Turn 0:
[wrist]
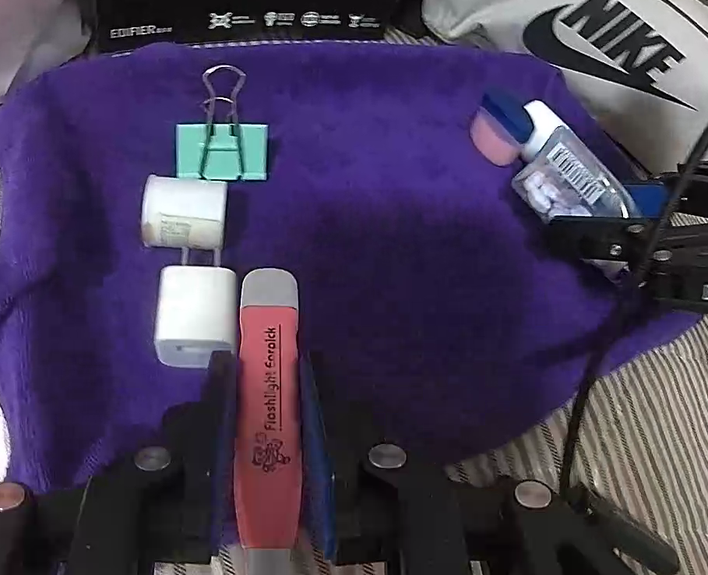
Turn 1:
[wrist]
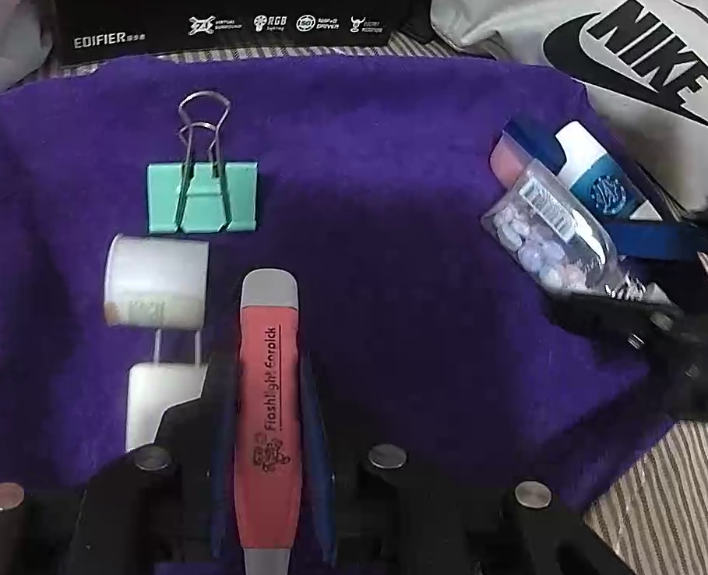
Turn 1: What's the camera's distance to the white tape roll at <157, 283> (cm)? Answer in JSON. {"value_cm": 13.3}
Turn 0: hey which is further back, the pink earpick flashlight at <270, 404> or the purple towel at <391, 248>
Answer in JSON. {"value": "purple towel"}
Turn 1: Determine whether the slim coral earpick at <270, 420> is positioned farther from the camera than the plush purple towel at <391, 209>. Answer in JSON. {"value": false}
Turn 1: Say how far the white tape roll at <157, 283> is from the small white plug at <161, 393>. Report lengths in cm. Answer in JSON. {"value_cm": 3.4}
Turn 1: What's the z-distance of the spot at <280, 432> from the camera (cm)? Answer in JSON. {"value_cm": 10.8}
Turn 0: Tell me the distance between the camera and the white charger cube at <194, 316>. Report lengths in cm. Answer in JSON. {"value_cm": 14.9}
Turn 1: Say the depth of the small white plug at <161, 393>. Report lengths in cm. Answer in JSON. {"value_cm": 11.9}
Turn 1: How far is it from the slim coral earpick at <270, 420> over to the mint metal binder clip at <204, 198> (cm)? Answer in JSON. {"value_cm": 9.4}
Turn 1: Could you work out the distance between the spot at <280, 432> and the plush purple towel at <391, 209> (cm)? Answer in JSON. {"value_cm": 12.6}
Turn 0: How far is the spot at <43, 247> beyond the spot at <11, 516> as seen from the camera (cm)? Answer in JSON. {"value_cm": 8.5}
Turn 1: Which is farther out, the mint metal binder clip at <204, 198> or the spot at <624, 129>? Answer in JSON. {"value": "spot at <624, 129>"}
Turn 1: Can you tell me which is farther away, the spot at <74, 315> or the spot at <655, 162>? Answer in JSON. {"value": "spot at <655, 162>"}
